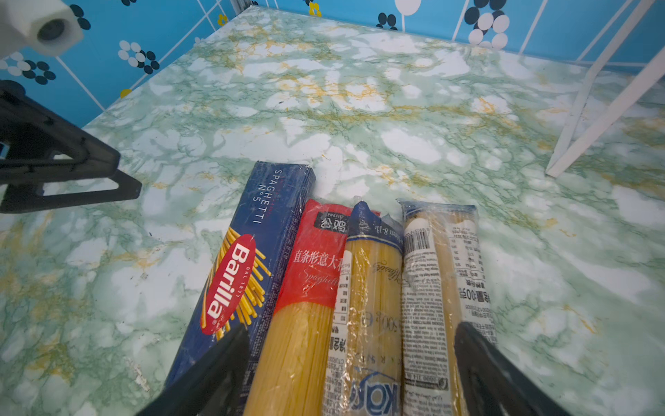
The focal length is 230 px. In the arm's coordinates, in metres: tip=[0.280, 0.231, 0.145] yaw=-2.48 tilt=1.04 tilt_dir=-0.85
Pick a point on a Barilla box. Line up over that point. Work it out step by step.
Barilla box: pixel (243, 283)
Spot straight below the gripper: (360, 346)
Error right in the image ≈ -0.104 m
Error up in the image ≈ 0.047 m
Image right, in the arm's axes = (cos(yaw), sin(yaw)) = (cos(-2.48), sin(-2.48)) = (-0.789, -0.614)
Image up, in the arm's axes = (-sin(yaw), cos(yaw)) = (0.614, -0.789)
Move = error right × image right + error up × image up = -0.104 × (-0.789, -0.614) + 0.047 × (0.614, -0.789) = (0.111, 0.027) m
Goal = tip + move = (0.280, 0.231) + (0.111, 0.027) = (0.391, 0.258) m
Distance to move = √(0.111² + 0.027²) = 0.114 m
Lined up already (within 0.02 m)? 0.114 ≥ 0.02, so no
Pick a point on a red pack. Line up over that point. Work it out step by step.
Red pack: pixel (312, 270)
Spot straight below the gripper: (360, 346)
Error right in the image ≈ -0.042 m
Error up in the image ≈ 0.057 m
Image right, in the arm's axes = (cos(yaw), sin(yaw)) = (cos(-2.48), sin(-2.48)) = (-0.789, -0.614)
Image up, in the arm's axes = (-sin(yaw), cos(yaw)) = (0.614, -0.789)
Move = error right × image right + error up × image up = -0.042 × (-0.789, -0.614) + 0.057 × (0.614, -0.789) = (0.068, -0.019) m
Goal = tip + move = (0.280, 0.231) + (0.068, -0.019) = (0.348, 0.212) m
Distance to move = √(0.068² + (-0.019)²) = 0.071 m
Lined up already (within 0.02 m)? 0.071 ≥ 0.02, so no
